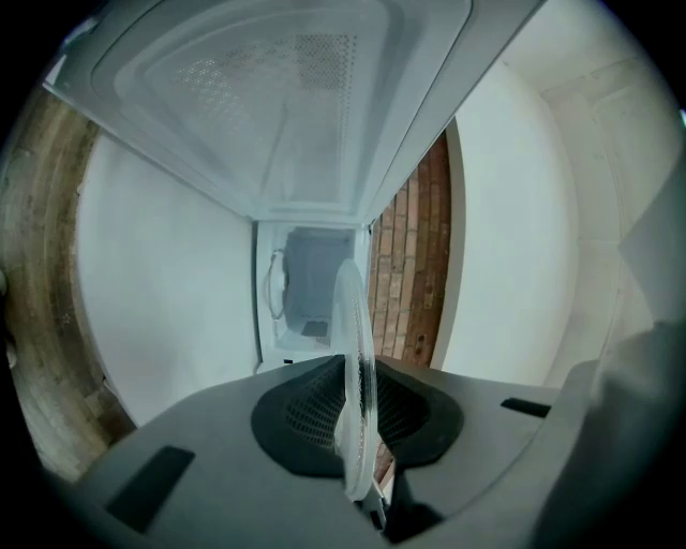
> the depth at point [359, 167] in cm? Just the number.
14
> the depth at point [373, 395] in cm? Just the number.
9
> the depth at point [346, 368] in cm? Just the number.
10
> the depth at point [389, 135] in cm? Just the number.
10
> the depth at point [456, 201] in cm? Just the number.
58
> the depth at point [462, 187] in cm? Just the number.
54
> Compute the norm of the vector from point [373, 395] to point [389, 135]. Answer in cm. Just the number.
18
